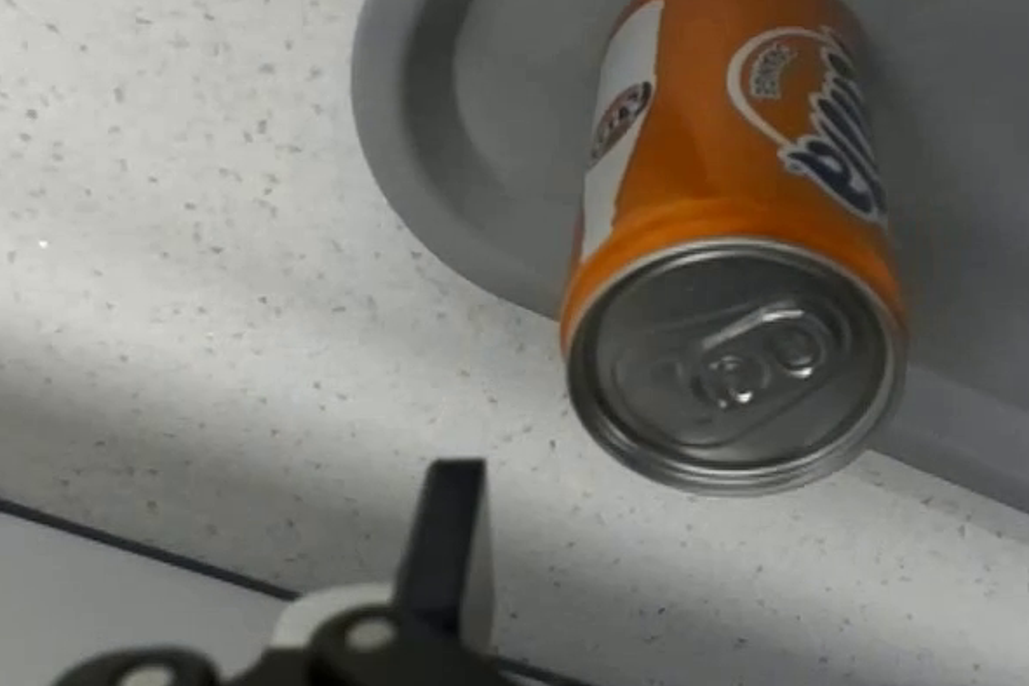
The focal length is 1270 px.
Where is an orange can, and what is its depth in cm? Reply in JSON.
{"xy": [732, 316], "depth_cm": 19.7}
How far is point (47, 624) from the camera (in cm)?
37.6
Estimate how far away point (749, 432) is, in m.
0.209
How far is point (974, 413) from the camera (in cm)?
33.8
